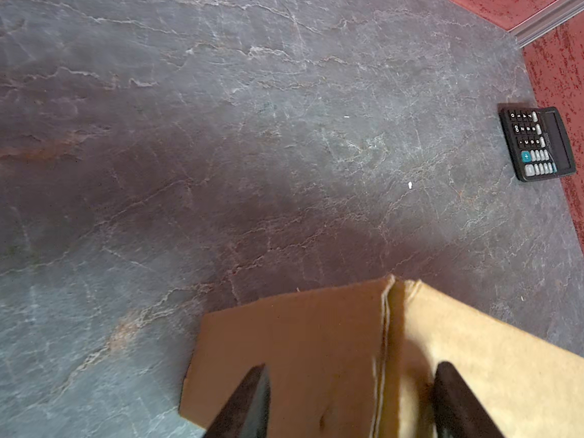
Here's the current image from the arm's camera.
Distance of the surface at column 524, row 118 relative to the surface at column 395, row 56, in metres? roughly 0.286 metres
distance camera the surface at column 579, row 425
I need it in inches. roughly 4.9 inches
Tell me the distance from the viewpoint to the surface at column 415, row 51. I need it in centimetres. roughly 40.9 centimetres
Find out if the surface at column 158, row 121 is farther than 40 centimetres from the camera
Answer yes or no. no
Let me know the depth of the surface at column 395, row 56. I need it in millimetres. roughly 383 millimetres
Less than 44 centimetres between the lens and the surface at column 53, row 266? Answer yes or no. yes
